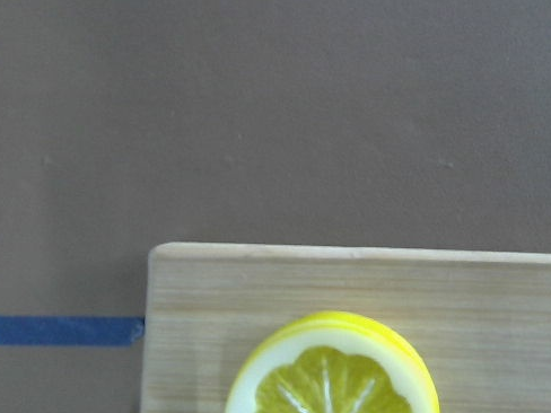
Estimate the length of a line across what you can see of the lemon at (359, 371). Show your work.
Real span ~ 5.2 cm
Edge pixels: (239, 371), (427, 371)
Span in pixels = 427 - 239 = 188 px
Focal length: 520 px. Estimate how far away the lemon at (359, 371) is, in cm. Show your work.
Distance = focal length * real span / span in pixels = 520 * 5.2 / 188 = 14.4 cm
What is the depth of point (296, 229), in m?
0.182
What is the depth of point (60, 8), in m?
0.195
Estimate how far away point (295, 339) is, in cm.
14.2
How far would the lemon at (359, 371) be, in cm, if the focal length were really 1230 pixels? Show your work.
Distance = focal length * real span / span in pixels = 1230 * 5.2 / 188 = 34.0 cm
